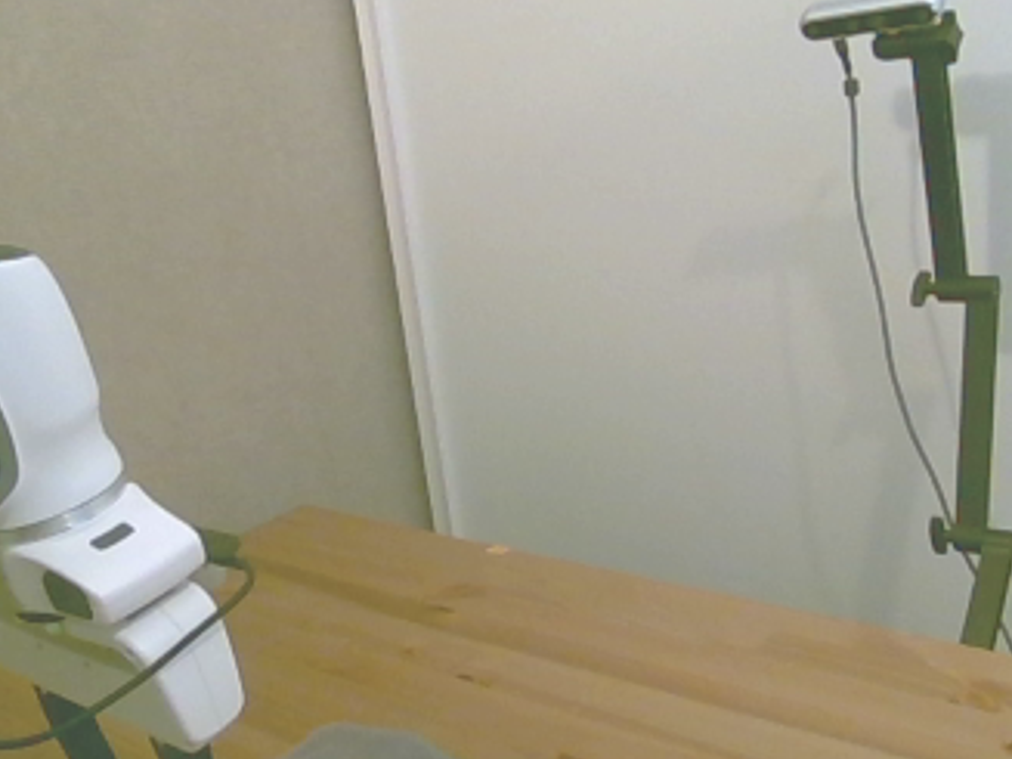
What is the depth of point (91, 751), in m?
0.713
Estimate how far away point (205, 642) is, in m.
0.600
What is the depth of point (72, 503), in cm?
59.9
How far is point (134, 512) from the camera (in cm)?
62.1
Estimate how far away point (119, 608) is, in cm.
57.3
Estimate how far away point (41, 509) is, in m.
0.592
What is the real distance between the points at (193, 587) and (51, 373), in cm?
12.6
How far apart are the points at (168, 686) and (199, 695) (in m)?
0.019
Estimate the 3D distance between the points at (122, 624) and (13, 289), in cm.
16.6
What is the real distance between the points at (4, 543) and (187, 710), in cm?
12.1
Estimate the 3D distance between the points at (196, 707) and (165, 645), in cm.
3.6
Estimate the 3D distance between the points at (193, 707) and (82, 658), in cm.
8.4
